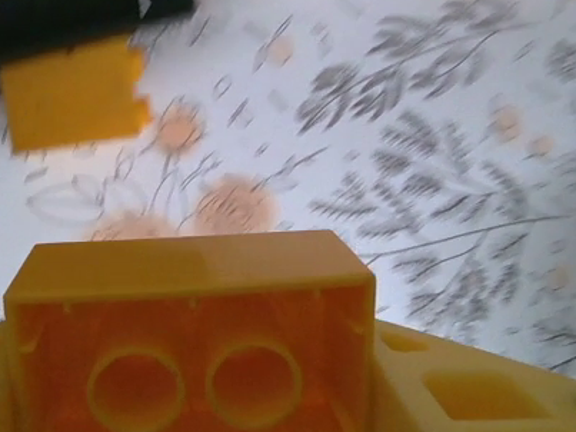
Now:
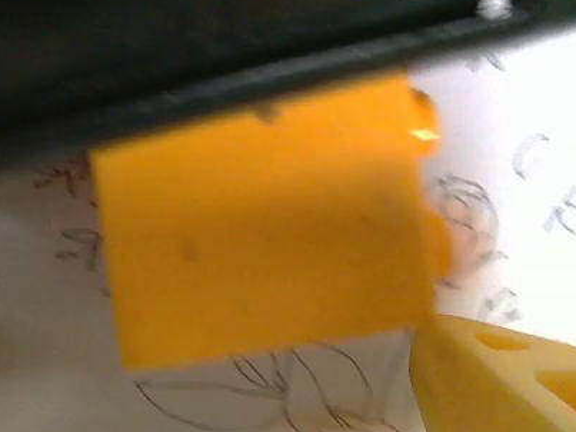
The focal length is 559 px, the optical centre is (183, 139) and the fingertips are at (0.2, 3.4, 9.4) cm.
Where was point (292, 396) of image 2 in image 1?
[106, 205]
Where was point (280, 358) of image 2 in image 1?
[99, 187]
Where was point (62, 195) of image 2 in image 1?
out of view
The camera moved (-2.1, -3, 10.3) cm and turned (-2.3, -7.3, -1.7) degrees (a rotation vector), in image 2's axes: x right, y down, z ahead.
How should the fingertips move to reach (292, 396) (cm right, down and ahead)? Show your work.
In image 1: (106, 205)
Lens distortion: small
With the camera's turn undone = (106, 205) rotated by (2.3, 7.3, 1.7) degrees = (176, 181)
Disparity in y = 181 - 396 = -215 px
Pixels from centre = 181 - 139 = 42 px
Depth = (focal length * move down - pixels from centre * move ahead) / disparity = (559 * (-3) - 42 * 10.3) / (-215) = (-1677 - 432.6) / (-215) = -2109.6 / (-215) = 9.8 cm
Right of the camera = (x - centre x) * depth / focal length = (292 - 183) * 9.8 / 559 = 1.9 cm
Down from the camera = (y - centre y) * depth / focal length = (396 - 139) * 9.8 / 559 = 4.5 cm
Offset = (right, down, depth) - fingertips = (1.9, 4.5, 9.8) - (0.2, 3.4, 9.4) = (1.7, 1.1, 0.4) cm
Between the fingers? maybe
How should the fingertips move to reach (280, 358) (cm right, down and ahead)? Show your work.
In image 1: (99, 187)
Lens distortion: small
With the camera's turn undone = (99, 187) rotated by (2.3, 7.3, 1.7) degrees = (170, 163)
Disparity in y = 163 - 358 = -195 px
Pixels from centre = 163 - 139 = 24 px
Depth = (focal length * move down - pixels from centre * move ahead) / disparity = (559 * (-3) - 24 * 10.3) / (-195) = (-1677 - 247.2) / (-195) = -1924.2 / (-195) = 9.9 cm
Right of the camera = (x - centre x) * depth / focal length = (280 - 183) * 9.9 / 559 = 1.7 cm
Down from the camera = (y - centre y) * depth / focal length = (358 - 139) * 9.9 / 559 = 3.9 cm
Offset = (right, down, depth) - fingertips = (1.7, 3.9, 9.9) - (0.2, 3.4, 9.4) = (1.5, 0.5, 0.5) cm
Between the fingers? yes
